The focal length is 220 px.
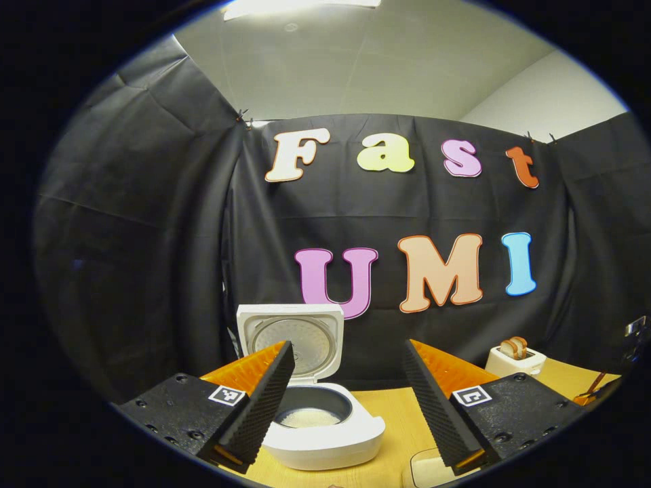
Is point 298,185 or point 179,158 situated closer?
point 179,158

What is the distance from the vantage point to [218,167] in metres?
0.784

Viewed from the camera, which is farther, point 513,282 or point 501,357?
point 513,282

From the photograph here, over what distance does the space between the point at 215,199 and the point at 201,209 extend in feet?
0.281

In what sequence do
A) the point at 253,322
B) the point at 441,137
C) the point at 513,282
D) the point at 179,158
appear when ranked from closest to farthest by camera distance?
the point at 253,322
the point at 179,158
the point at 513,282
the point at 441,137

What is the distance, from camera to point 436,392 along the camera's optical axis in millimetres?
64

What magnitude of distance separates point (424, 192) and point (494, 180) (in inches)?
15.03

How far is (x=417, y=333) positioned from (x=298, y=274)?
20.73 inches

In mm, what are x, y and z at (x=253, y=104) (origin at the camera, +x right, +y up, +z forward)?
(-460, 935, 989)

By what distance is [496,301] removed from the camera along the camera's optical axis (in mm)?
644

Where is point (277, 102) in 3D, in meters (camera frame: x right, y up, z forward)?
(-0.350, 1.051, 1.111)

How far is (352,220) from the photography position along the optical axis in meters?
0.803

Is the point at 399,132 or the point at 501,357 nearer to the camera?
the point at 501,357

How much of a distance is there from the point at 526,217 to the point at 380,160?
747 millimetres

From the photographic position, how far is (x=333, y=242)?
2.659ft

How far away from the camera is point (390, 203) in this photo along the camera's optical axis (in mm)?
785

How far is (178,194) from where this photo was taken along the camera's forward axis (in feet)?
1.826

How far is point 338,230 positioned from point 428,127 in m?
0.742

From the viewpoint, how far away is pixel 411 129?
83.9 centimetres

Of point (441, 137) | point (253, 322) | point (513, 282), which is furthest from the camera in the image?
point (441, 137)

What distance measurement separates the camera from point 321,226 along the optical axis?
82.6cm

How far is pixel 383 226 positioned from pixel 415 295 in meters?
0.311

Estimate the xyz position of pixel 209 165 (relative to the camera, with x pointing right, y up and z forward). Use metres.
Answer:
(-0.469, 0.353, 0.724)
